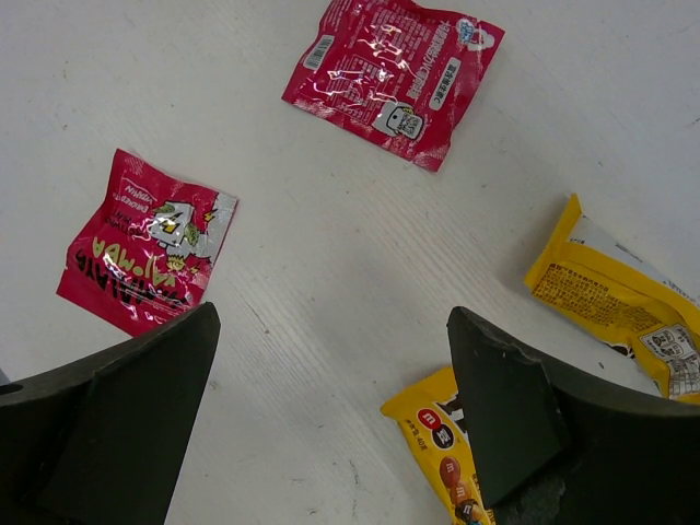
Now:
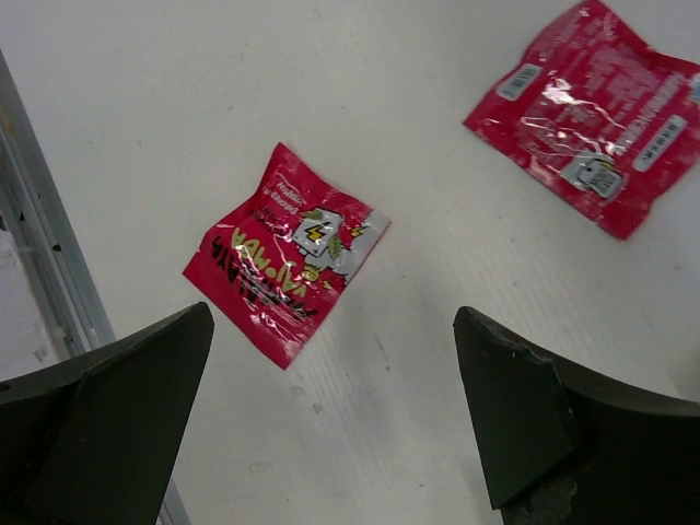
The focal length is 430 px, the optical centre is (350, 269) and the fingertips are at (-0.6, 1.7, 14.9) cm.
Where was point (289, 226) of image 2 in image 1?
[144, 224]
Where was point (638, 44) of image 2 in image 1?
[407, 3]
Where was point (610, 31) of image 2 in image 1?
out of view
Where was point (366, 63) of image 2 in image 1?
[184, 60]
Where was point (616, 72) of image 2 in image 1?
[394, 29]
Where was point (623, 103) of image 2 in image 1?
[407, 54]
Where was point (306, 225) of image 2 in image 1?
[160, 220]
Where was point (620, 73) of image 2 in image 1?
[398, 30]
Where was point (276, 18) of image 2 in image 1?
[88, 31]
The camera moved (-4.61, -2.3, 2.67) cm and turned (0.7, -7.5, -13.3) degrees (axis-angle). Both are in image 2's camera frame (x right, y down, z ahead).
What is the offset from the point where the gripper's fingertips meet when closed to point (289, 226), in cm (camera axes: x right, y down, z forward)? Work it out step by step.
Match in image 1: (144, 224)
Lens distortion: small
Corrected for the turn = (144, 224) rotated by (-0.7, 7.5, 13.3) degrees = (223, 194)
Parallax in x = 223 − 289 = -66 px
Pixels from centre = 223 − 350 = -127 px
Depth = (focal length × move right − pixels from centre × move ahead) ÷ parallax = (430 × (-4.61) − (-127) × 2.67) ÷ (-66) = (-1982.3 − (-339.09)) ÷ (-66) = -1643.21 ÷ (-66) = 24.9 cm
Right of the camera = (x − centre x) × depth ÷ focal length = (289 − 350) × 24.9 ÷ 430 = -3.5 cm
Down from the camera = (y − centre y) × depth ÷ focal length = (226 − 269) × 24.9 ÷ 430 = -2.5 cm
Offset = (right, down, depth) − fingertips = (-3.5, -2.5, 24.9) − (-0.6, 1.7, 14.9) = (-2.9, -4.2, 10.0) cm
Would closing now pinch that exact spot? no
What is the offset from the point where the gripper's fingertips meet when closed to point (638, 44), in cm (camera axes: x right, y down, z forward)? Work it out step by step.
Match in image 1: (407, 3)
Lens distortion: small
Corrected for the turn = (407, 3) rotated by (-0.7, 7.5, 13.3) degrees = (526, 28)
Parallax in x = 526 − 638 = -112 px
Pixels from centre = 526 − 350 = 176 px
Depth = (focal length × move right − pixels from centre × move ahead) ÷ parallax = (430 × (-4.61) − 176 × 2.67) ÷ (-112) = (-1982.3 − 469.92) ÷ (-112) = -2452.22 ÷ (-112) = 21.9 cm
Right of the camera ≈ 14.9 cm
Down from the camera ≈ -11.6 cm
Offset = (right, down, depth) − fingertips = (14.9, -11.6, 21.9) − (-0.6, 1.7, 14.9) = (15.5, -13.3, 7.0) cm
Would closing now pinch that exact spot? no
